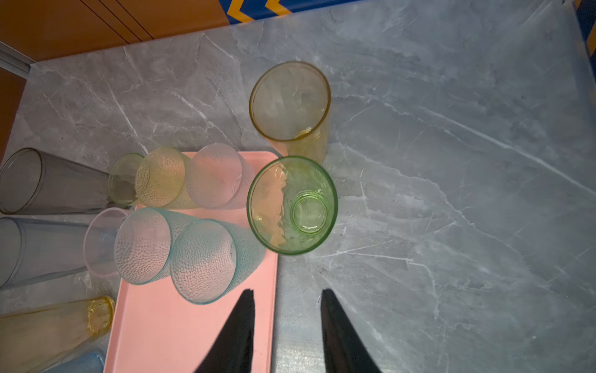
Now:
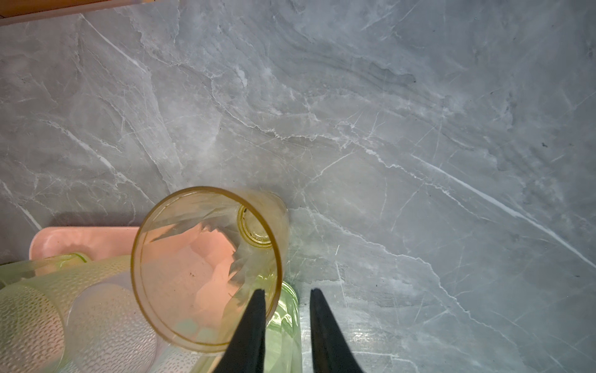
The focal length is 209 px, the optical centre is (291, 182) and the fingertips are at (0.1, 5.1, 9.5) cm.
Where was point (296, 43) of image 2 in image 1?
[336, 42]
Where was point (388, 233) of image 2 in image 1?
[402, 161]
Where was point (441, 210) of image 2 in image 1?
[444, 144]
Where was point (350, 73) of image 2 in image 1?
[373, 57]
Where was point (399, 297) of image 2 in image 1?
[413, 211]
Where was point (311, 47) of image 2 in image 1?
[346, 43]
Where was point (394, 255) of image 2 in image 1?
[407, 177]
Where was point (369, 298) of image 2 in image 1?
[387, 211]
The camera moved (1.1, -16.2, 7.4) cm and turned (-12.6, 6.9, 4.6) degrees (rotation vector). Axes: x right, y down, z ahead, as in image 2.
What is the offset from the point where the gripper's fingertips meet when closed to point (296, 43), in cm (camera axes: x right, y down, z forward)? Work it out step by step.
Match in image 1: (336, 42)
Lens distortion: small, but non-square pixels can throw off triangulation
Depth by eye ≈ 24.2 cm
Right of the camera ≈ 0.6 cm
Down from the camera ≈ -14.9 cm
From the fingertips = (right, down, depth) - fingertips = (0.6, -14.9, 24.2) - (0.1, 5.1, 9.5) = (0.5, -20.0, 14.7) cm
Is that point where the fingertips would close? no
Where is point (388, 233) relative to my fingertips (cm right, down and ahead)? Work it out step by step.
Match in image 1: (402, 161)
Lens distortion: small
Without the rotation = (402, 161) rotated by (12.6, -6.9, -4.6) degrees = (372, 107)
Shift in y = 107 - 233 = -126 px
Pixels from centre = 107 - 182 = -75 px
Depth = (focal length · move down - pixels from centre · move ahead) / shift = (209 · (-16.2) - (-75) · 7.4) / (-126) = (-3385.8 - (-555)) / (-126) = -2830.8 / (-126) = 22.5 cm
Right of the camera ≈ 10.4 cm
Down from the camera ≈ 5.2 cm
From the fingertips = (right, down, depth) - fingertips = (10.4, 5.2, 22.5) - (0.1, 5.1, 9.5) = (10.3, 0.1, 13.0) cm
Is that point where the fingertips would close? no
